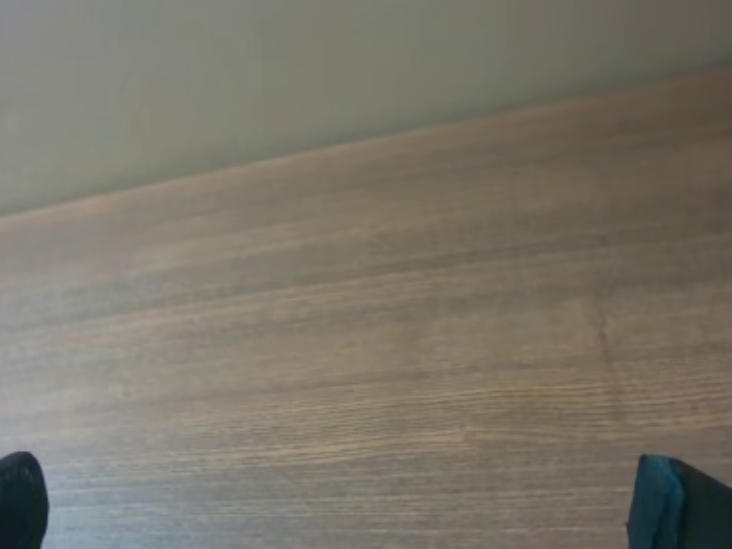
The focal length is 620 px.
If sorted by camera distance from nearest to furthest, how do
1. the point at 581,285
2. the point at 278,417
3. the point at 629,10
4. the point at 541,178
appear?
the point at 278,417 → the point at 581,285 → the point at 541,178 → the point at 629,10

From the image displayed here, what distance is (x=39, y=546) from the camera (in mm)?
93

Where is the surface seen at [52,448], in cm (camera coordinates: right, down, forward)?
(-18.9, 10.5, 36.9)

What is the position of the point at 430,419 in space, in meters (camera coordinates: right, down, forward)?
(0.033, 0.074, 0.320)

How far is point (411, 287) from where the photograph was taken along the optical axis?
410 mm

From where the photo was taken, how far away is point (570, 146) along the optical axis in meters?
0.51

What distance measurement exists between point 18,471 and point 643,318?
322mm

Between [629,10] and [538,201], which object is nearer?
[538,201]

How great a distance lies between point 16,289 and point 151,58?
0.830ft

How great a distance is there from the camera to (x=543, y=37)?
1.842 feet

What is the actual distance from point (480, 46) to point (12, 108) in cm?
48.3

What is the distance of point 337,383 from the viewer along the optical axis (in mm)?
356

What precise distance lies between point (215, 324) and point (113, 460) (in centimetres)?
11.4

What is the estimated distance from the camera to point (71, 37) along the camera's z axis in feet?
1.92

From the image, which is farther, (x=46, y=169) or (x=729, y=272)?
(x=46, y=169)

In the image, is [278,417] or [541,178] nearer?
[278,417]

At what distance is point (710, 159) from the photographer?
1.451 feet

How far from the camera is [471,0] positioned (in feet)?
1.79

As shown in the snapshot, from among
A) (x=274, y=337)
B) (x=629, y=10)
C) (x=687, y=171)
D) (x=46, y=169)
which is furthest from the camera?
(x=46, y=169)

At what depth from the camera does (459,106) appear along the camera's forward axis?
1.984 feet

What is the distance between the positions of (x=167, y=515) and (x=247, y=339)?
12.7 cm

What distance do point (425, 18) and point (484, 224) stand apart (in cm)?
22.7

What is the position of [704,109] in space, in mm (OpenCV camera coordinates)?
(272, -132, 500)
